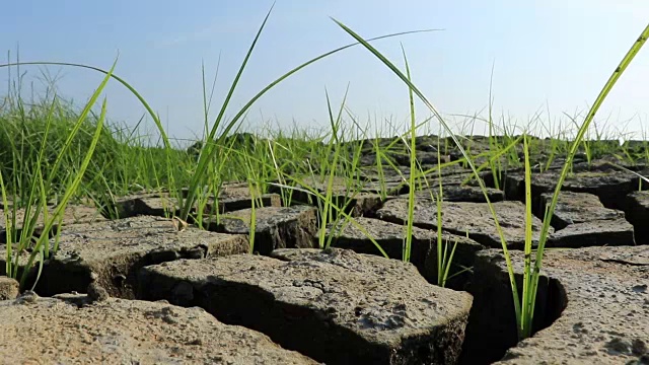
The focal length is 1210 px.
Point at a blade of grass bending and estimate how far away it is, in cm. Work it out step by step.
Position in the image: (457, 144)
Edge pixels: (332, 18), (518, 314)
Size in pixels = √((518 − 332)² + (314 − 18)²) = 350 px
True size ≈ 27.4 cm
Distance from the camera = focal length × true size ÷ size in pixels = 1210 × 27.4 ÷ 350 = 94.7 cm
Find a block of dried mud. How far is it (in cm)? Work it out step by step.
Position in the image: (467, 219)
Edge pixels: (380, 209), (553, 229)
Size in pixels = √((553 − 380)² + (229 − 209)²) = 174 px
True size ≈ 20.1 cm
Distance from the camera = focal length × true size ÷ size in pixels = 1210 × 20.1 ÷ 174 = 139.8 cm
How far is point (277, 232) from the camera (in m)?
1.312
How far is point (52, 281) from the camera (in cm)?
113.7
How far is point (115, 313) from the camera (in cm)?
94.9
